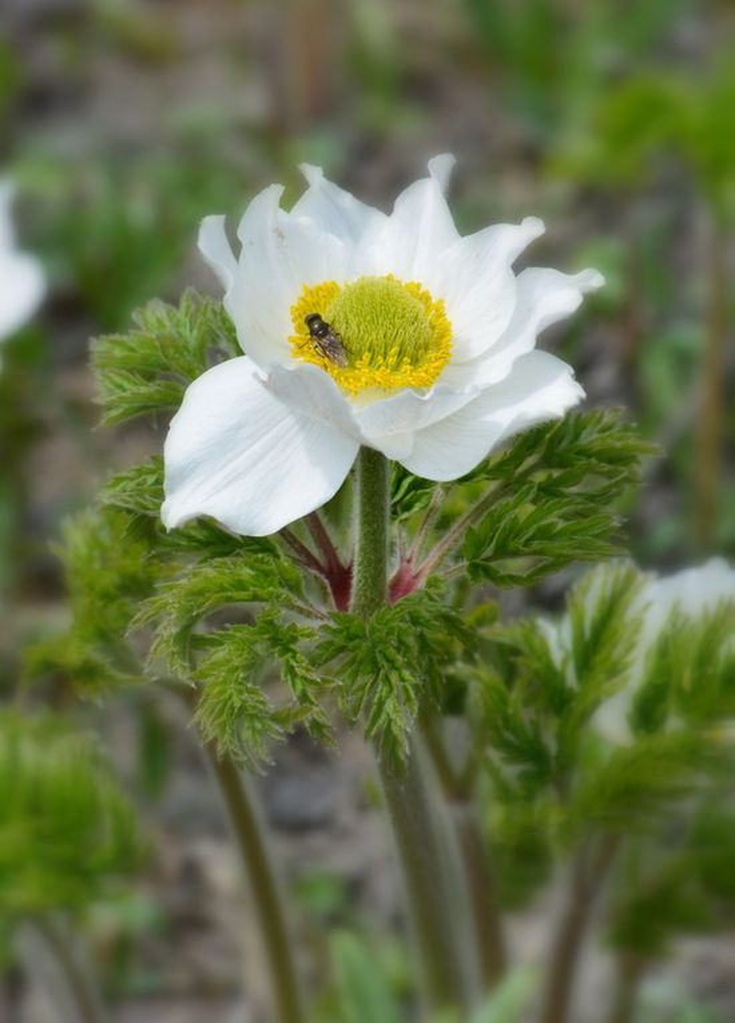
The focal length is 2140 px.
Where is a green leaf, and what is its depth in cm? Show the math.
Pixel: (553, 498)
Endpoints: (473, 579), (627, 424)
Span in the image = √((627 - 473)² + (579 - 424)²) = 218 px
Physical span ≈ 2.6 cm
Distance = focal length · physical span / span in the image = 2140 · 2.6 / 218 = 25.5 cm
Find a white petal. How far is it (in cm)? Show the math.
Pixel: (247, 455)
Endpoints: (167, 437), (344, 476)
Span in the image = √((344 - 167)² + (476 - 437)²) = 181 px
Physical span ≈ 2.1 cm
Distance = focal length · physical span / span in the image = 2140 · 2.1 / 181 = 24.8 cm
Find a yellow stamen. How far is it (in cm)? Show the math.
Pixel: (376, 333)
Endpoints: (291, 316), (451, 348)
Span in the image = √((451 - 291)² + (348 - 316)²) = 163 px
Physical span ≈ 2.0 cm
Distance = focal length · physical span / span in the image = 2140 · 2.0 / 163 = 26.3 cm
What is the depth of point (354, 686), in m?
0.239
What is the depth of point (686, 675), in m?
0.284
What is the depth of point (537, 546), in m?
0.246
